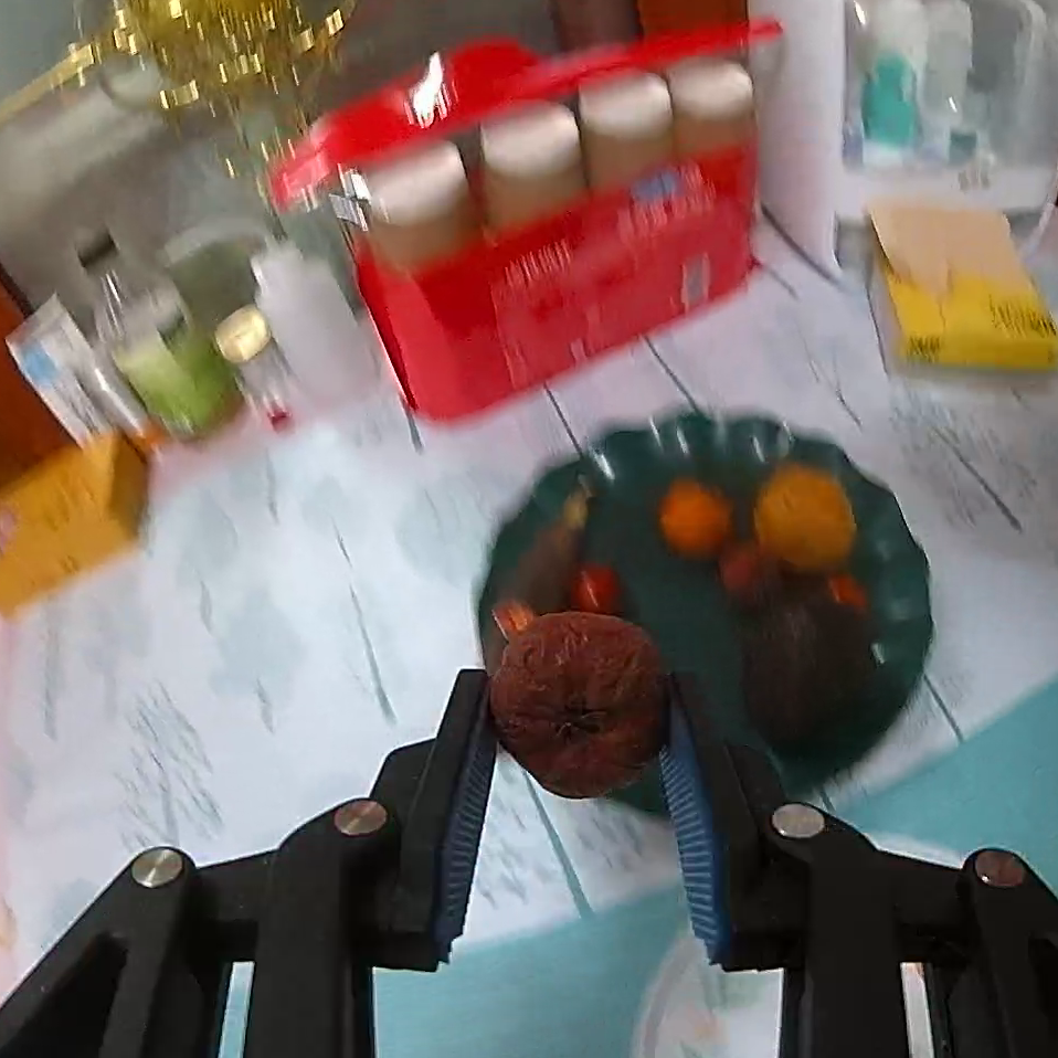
Give your best guess for how wide the wrinkly dark-brown fruit at column 579, row 718 is. In millimetres, please. A rough figure will do.
It measures about 30 mm.
Need depth of the wrinkly dark-brown fruit at column 579, row 718 from the camera. In millimetres, please. A rough figure will do.
106 mm or so.
